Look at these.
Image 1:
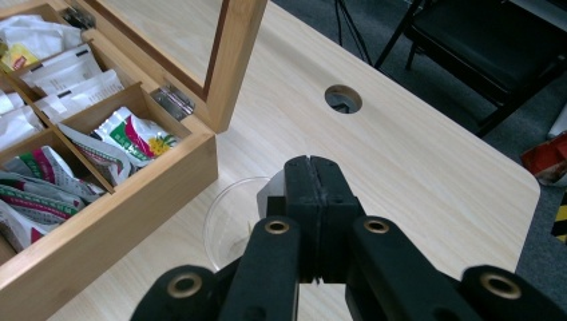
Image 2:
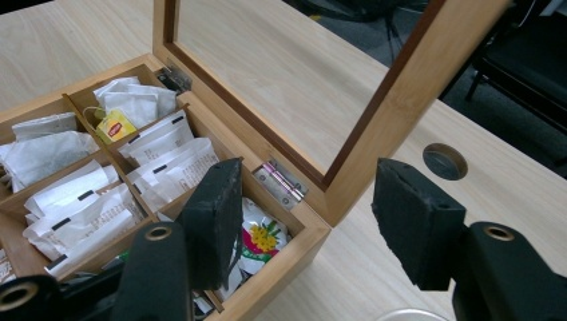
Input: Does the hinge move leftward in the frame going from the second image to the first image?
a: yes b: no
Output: a
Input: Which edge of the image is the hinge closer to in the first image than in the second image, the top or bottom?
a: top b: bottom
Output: a
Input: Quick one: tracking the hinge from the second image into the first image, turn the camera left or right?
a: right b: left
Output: b
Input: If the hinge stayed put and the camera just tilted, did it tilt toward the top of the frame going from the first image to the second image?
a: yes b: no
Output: a
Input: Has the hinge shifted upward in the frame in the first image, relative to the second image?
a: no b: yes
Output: b
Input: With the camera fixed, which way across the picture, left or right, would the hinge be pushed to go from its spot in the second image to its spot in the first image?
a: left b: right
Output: a
